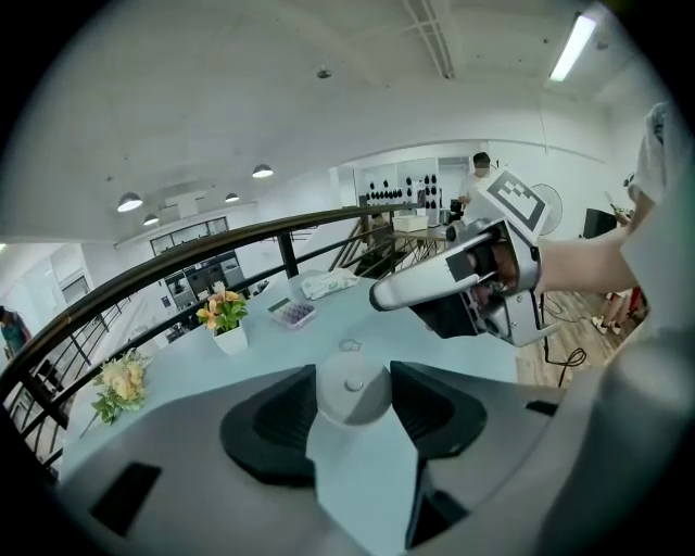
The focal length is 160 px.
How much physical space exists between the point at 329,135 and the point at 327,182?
1319mm

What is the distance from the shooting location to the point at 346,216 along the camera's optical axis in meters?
1.105

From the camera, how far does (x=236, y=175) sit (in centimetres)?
390.4

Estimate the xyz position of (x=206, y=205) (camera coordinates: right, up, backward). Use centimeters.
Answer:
(-475.5, 251.9, -412.7)

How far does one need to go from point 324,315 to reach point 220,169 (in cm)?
566.0

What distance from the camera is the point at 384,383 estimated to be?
0.088 meters

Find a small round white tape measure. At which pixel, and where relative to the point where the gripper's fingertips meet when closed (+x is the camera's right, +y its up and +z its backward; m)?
[351, 400], offset (-0.007, -0.015, 0.028)

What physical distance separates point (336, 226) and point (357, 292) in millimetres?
2803

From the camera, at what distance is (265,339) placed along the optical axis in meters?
0.369

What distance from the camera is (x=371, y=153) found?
2.995m

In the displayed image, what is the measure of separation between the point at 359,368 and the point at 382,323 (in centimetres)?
30.8

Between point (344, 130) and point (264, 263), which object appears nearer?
point (344, 130)

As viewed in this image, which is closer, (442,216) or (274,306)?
(274,306)

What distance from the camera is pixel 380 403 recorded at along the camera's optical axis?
0.081 m

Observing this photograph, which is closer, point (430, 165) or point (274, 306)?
point (274, 306)

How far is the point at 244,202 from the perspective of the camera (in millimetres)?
5275

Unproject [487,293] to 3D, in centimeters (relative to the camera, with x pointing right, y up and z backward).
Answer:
(13.4, -1.2, -13.4)

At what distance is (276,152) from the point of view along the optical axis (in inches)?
130.18
